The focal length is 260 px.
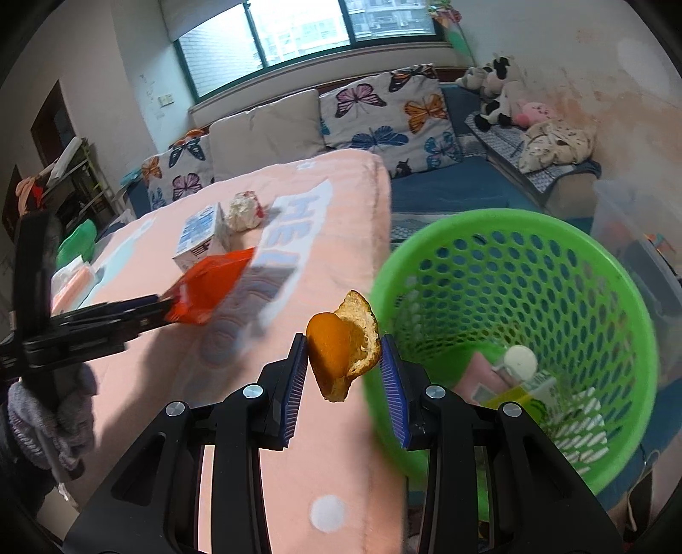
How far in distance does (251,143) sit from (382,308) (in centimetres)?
115.0

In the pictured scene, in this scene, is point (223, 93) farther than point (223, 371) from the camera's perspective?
Yes

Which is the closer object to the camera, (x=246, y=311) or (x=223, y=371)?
(x=223, y=371)

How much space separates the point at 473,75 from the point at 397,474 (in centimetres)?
138.7

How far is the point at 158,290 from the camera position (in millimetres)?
303

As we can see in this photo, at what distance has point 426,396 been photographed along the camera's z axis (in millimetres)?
73

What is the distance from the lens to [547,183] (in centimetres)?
57.6

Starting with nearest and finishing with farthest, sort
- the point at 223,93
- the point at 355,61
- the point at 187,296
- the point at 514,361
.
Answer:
the point at 187,296, the point at 514,361, the point at 355,61, the point at 223,93

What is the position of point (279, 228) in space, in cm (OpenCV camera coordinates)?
(-8.2, -6.0, 32.8)

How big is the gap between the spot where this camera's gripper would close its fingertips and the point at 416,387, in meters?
0.05

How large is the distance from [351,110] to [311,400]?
1.10 metres

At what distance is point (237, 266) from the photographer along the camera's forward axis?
0.692 feet

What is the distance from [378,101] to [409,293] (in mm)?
1012

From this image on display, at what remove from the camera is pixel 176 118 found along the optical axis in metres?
1.42

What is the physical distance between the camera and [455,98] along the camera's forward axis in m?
0.94

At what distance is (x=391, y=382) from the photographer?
0.09 meters

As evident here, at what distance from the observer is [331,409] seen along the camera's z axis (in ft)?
0.50

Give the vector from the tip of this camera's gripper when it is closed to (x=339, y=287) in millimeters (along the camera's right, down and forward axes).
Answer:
(-4, -26, 97)

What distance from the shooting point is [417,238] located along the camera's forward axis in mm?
221

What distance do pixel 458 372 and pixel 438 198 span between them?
66.7cm

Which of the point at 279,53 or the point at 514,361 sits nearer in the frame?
the point at 514,361

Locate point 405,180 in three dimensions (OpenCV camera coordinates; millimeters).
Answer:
(255, -386, 1007)

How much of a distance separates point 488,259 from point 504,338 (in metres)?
0.16

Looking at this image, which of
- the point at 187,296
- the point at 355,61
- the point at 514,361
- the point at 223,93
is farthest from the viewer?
the point at 223,93

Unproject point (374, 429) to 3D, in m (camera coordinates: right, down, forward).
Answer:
(0.018, 0.091, 0.135)

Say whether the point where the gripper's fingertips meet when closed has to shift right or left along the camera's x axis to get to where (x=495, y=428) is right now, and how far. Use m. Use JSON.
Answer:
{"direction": "right", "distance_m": 0.045}

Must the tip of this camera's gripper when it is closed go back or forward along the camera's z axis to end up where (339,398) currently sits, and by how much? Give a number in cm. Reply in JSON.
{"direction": "back", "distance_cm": 1.9}
